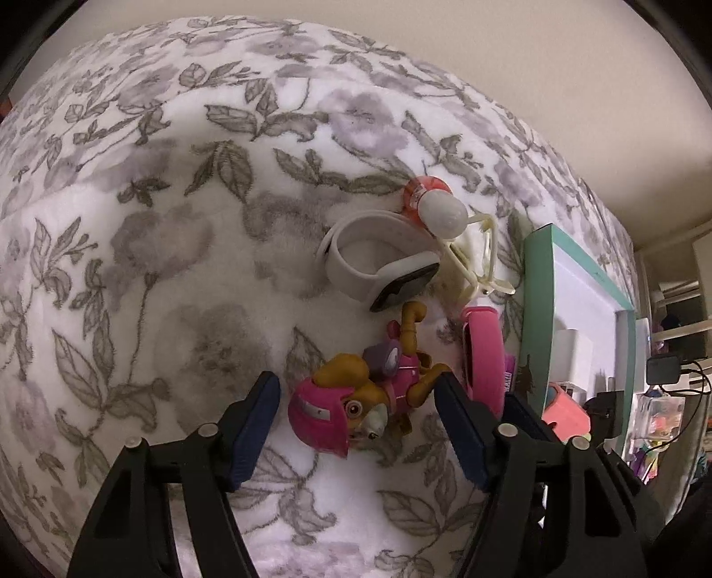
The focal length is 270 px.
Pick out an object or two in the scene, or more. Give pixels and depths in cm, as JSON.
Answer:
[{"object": "floral fleece bed cover", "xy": [134, 267], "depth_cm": 11.1}, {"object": "teal-rimmed box", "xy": [536, 311], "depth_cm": 16.0}]

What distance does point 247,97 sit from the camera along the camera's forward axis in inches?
5.79

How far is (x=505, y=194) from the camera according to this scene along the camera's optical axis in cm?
19.6

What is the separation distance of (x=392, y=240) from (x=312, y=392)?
9.4 cm

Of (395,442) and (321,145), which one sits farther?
(321,145)

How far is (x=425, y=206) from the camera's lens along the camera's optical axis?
4.44 inches

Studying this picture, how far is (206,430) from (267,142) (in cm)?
16.1

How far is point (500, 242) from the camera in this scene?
18.2 centimetres

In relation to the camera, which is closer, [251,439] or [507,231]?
[251,439]

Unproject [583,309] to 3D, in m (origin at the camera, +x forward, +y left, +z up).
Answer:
(0.203, -0.228, -0.004)

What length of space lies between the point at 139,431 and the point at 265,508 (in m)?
0.076

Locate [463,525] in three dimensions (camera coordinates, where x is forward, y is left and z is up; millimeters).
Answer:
(133, -76, -153)

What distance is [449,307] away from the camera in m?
0.158

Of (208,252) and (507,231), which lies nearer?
(208,252)

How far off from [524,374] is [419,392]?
95 mm

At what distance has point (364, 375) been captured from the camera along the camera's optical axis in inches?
4.15

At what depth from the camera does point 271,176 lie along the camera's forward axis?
141 millimetres

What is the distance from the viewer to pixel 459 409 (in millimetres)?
88
